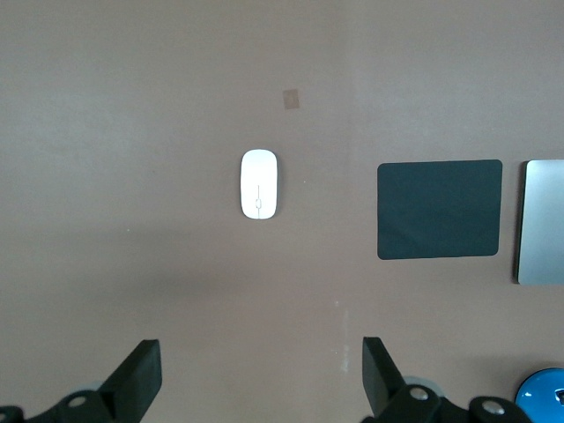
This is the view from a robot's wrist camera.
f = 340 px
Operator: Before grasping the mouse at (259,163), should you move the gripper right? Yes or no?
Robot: No
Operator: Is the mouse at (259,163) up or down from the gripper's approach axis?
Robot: Up
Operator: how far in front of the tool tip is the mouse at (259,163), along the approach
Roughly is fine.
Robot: 15in
